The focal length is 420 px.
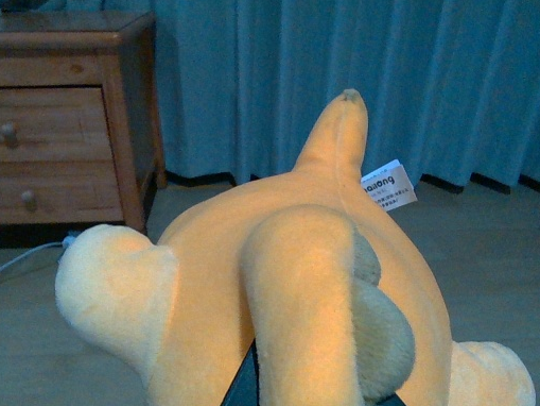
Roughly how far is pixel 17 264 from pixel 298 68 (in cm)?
87.3

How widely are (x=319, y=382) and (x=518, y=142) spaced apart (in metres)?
1.425

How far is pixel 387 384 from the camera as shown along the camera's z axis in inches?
2.49

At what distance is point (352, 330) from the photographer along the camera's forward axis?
0.067 m

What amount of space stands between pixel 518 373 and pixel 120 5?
1.179 meters

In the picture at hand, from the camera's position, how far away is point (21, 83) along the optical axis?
31.06 inches

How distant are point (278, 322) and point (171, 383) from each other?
65 millimetres

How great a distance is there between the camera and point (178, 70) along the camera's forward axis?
1179 millimetres

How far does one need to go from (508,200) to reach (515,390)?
1240 millimetres

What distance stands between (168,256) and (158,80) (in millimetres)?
1131

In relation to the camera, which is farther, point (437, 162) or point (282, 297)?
point (437, 162)

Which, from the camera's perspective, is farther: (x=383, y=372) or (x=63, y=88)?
(x=63, y=88)

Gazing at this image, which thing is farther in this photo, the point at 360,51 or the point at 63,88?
the point at 360,51

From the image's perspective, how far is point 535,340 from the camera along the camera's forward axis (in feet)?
2.634

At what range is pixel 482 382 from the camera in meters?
0.158

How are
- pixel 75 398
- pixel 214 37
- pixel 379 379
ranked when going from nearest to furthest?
pixel 379 379 < pixel 75 398 < pixel 214 37

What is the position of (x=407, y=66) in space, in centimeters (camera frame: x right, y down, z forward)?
(38.8, -38.4, 121.3)

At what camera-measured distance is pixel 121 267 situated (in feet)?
0.492

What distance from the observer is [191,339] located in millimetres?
122

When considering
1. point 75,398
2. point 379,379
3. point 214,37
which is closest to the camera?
point 379,379

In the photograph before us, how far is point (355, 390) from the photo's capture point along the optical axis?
0.205 feet

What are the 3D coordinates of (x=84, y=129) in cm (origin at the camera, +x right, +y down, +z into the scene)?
(-37.3, -14.8, 84.3)

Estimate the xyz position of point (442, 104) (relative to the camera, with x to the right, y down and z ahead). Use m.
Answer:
(0.515, -0.292, 1.281)
